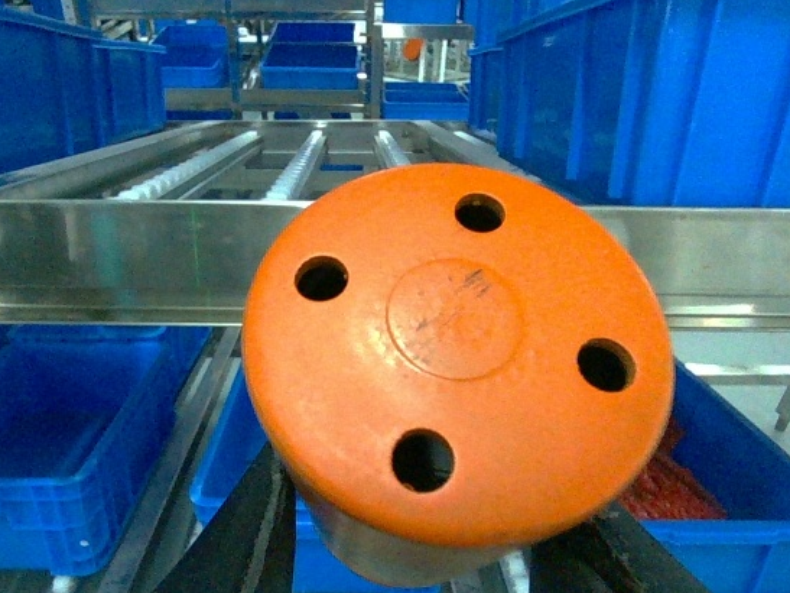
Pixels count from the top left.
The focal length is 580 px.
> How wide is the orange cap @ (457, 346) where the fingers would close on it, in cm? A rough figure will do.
The width across the orange cap @ (457, 346) works out to 5 centimetres.
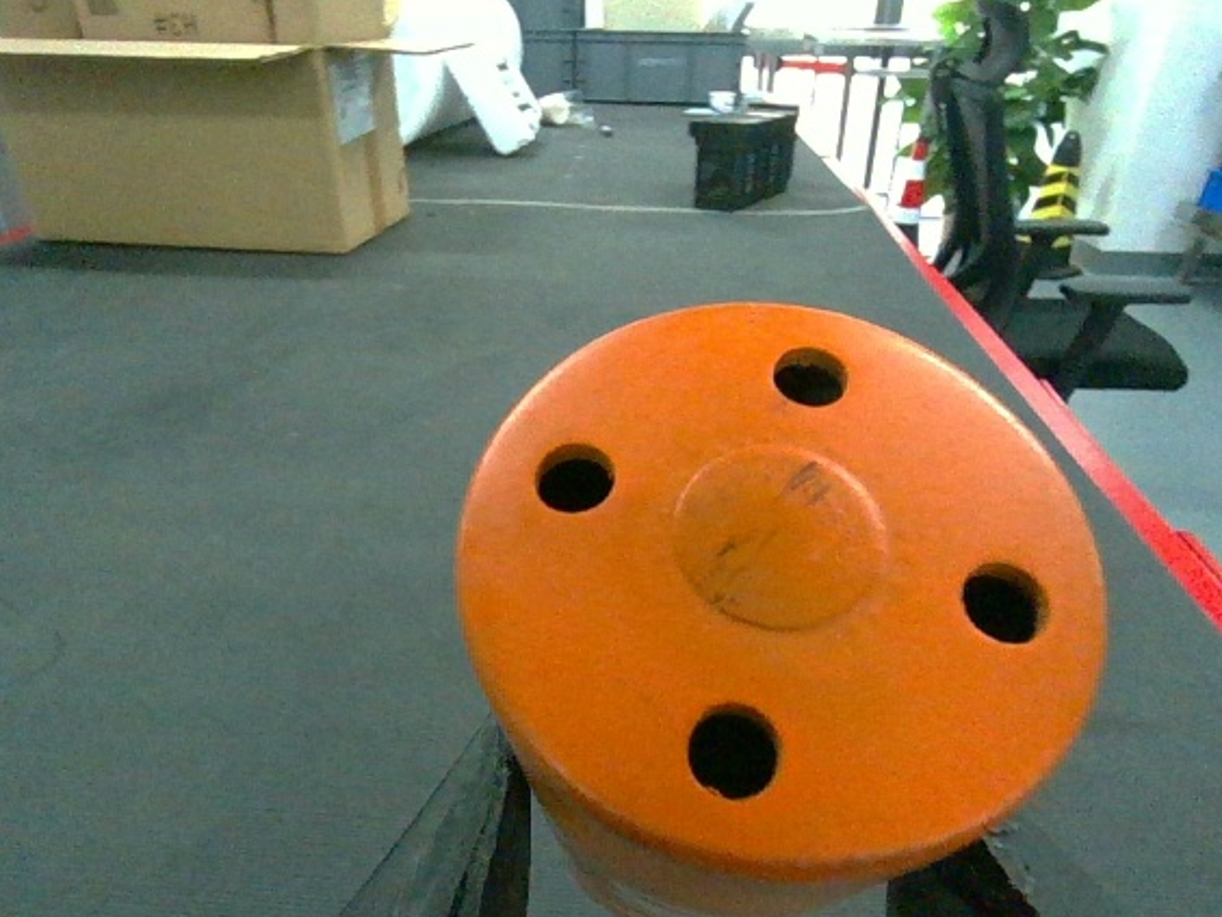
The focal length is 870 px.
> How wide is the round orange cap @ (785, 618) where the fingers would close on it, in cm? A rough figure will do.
The width across the round orange cap @ (785, 618) works out to 5 centimetres.
